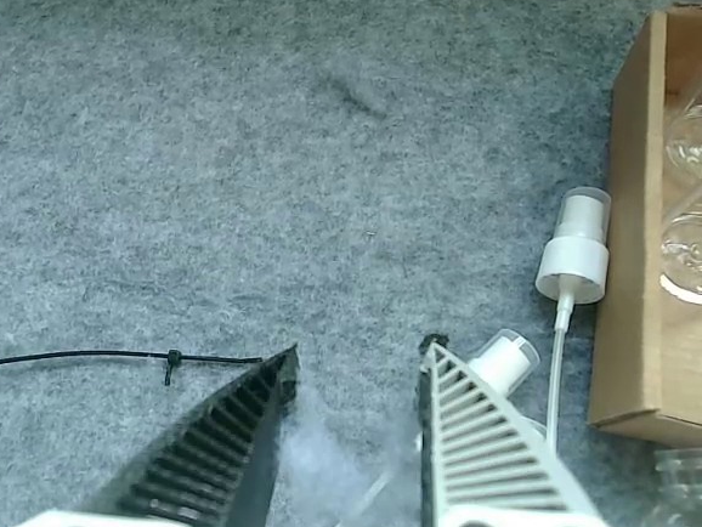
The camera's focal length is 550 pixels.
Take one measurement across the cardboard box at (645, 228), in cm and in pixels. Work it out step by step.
True size ≈ 15.4 cm
Endpoints: (645, 23), (645, 438)
Apparent size = 438 − 23 = 415 px
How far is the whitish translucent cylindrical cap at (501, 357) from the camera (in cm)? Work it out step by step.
True size ≈ 1.7 cm
Endpoints: (487, 343), (524, 379)
Apparent size = √((524 − 487)² + (379 − 343)²) = 52 px
Depth = focal length × true size / apparent size = 550 × 1.7 / 52 = 18.0 cm
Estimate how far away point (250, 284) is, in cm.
22.3
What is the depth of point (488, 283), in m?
0.215
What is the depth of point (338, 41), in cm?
26.2
